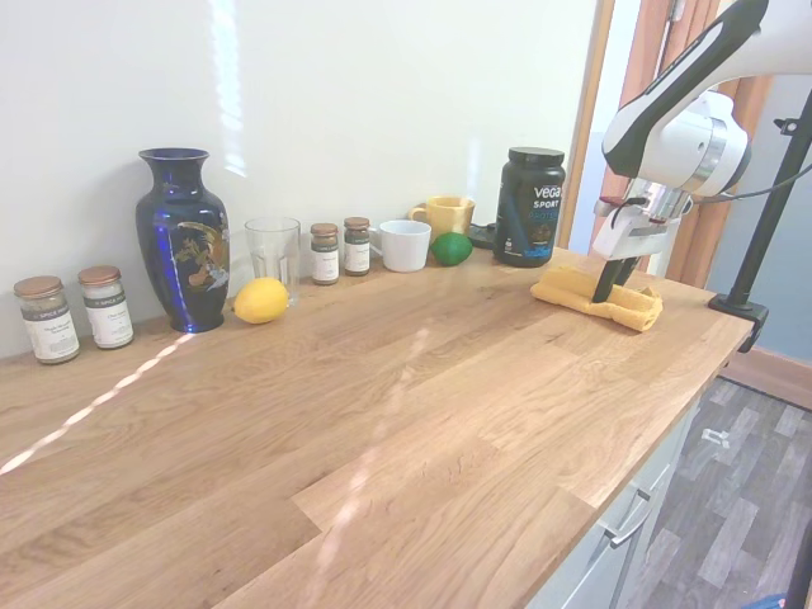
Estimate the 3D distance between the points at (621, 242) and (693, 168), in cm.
14.4
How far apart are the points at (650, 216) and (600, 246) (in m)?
0.09
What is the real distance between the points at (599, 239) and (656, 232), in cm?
12.8
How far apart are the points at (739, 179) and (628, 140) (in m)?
0.15
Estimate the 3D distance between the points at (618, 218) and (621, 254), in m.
0.06
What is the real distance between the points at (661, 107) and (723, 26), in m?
0.10
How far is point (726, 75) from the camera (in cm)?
51.3
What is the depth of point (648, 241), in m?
0.81
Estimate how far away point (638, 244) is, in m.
0.79
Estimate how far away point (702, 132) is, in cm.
61.9
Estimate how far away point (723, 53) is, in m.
0.50
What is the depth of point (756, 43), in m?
0.47
